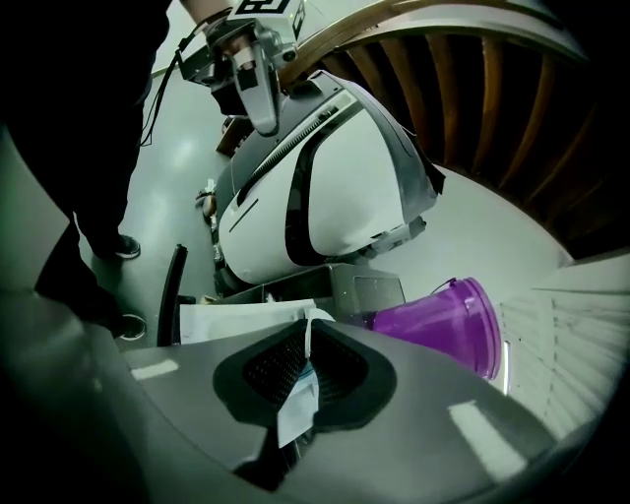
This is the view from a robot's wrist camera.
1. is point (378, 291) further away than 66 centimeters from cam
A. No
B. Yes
A
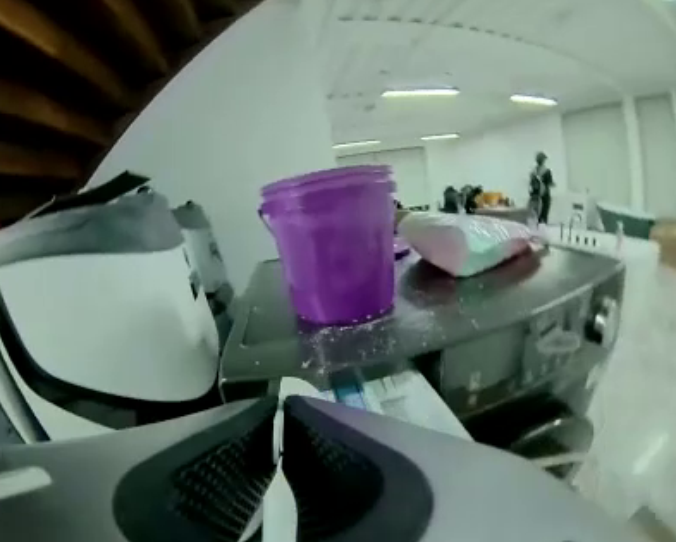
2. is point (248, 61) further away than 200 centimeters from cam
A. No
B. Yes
A
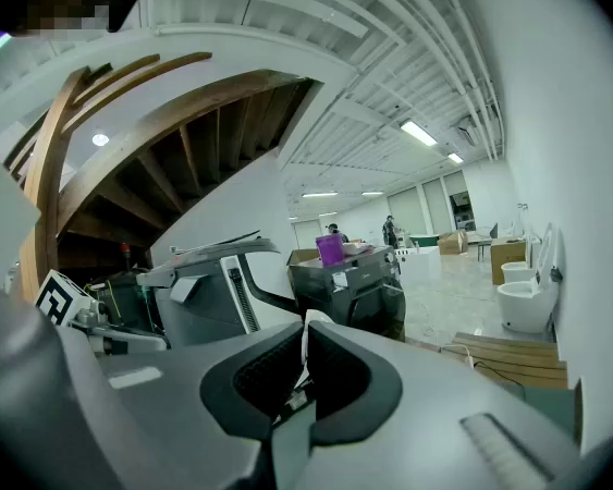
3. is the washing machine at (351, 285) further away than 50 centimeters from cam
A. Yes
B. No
A
